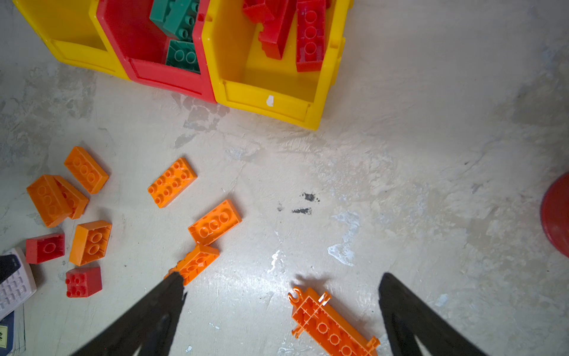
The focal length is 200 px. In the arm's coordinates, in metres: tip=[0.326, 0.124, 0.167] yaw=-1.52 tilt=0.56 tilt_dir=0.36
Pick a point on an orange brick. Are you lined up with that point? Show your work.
Orange brick: at (220, 220)
Spot straight below the gripper: (302, 228)
Offset right in the image ≈ -0.101 m
Offset up in the image ≈ 0.008 m
Image right, in the arm's axes = (cos(yaw), sin(yaw)) = (cos(-1.52), sin(-1.52)) = (0.051, -0.999)
Image up, in the arm's axes = (-sin(yaw), cos(yaw)) = (0.999, 0.051)
Move = offset right × image right + offset up × image up = -0.101 × (0.051, -0.999) + 0.008 × (0.999, 0.051) = (0.003, 0.101) m
Goal = tip + move = (0.326, 0.124) + (0.003, 0.101) = (0.329, 0.225) m
Length of the move = √(0.003² + 0.101²) = 0.101 m
Lined up (within 0.02 m)? 0.101 ≥ 0.02, so no
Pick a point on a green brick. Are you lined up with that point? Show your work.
Green brick: at (180, 57)
Spot straight below the gripper: (302, 228)
Offset right in the image ≈ -0.147 m
Offset up in the image ≈ 0.198 m
Image right, in the arm's axes = (cos(yaw), sin(yaw)) = (cos(-1.52), sin(-1.52)) = (0.051, -0.999)
Image up, in the arm's axes = (-sin(yaw), cos(yaw)) = (0.999, 0.051)
Move = offset right × image right + offset up × image up = -0.147 × (0.051, -0.999) + 0.198 × (0.999, 0.051) = (0.190, 0.157) m
Goal = tip + move = (0.326, 0.124) + (0.190, 0.157) = (0.516, 0.281) m
Length of the move = √(0.190² + 0.157²) = 0.246 m
Lined up (within 0.02 m)? 0.246 ≥ 0.02, so no
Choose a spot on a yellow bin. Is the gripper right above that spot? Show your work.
Yellow bin: at (287, 88)
Spot straight below the gripper: (302, 228)
Offset right in the image ≈ -0.016 m
Offset up in the image ≈ 0.158 m
Image right, in the arm's axes = (cos(yaw), sin(yaw)) = (cos(-1.52), sin(-1.52)) = (0.051, -0.999)
Image up, in the arm's axes = (-sin(yaw), cos(yaw)) = (0.999, 0.051)
Move = offset right × image right + offset up × image up = -0.016 × (0.051, -0.999) + 0.158 × (0.999, 0.051) = (0.157, 0.024) m
Goal = tip + move = (0.326, 0.124) + (0.157, 0.024) = (0.483, 0.148) m
Length of the move = √(0.157² + 0.024²) = 0.159 m
Lined up (within 0.02 m)? 0.159 ≥ 0.02, so no
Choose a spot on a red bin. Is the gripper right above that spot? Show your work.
Red bin: at (139, 42)
Spot straight below the gripper: (302, 228)
Offset right in the image ≈ -0.188 m
Offset up in the image ≈ 0.208 m
Image right, in the arm's axes = (cos(yaw), sin(yaw)) = (cos(-1.52), sin(-1.52)) = (0.051, -0.999)
Image up, in the arm's axes = (-sin(yaw), cos(yaw)) = (0.999, 0.051)
Move = offset right × image right + offset up × image up = -0.188 × (0.051, -0.999) + 0.208 × (0.999, 0.051) = (0.198, 0.198) m
Goal = tip + move = (0.326, 0.124) + (0.198, 0.198) = (0.524, 0.322) m
Length of the move = √(0.198² + 0.198²) = 0.280 m
Lined up (within 0.02 m)? 0.280 ≥ 0.02, so no
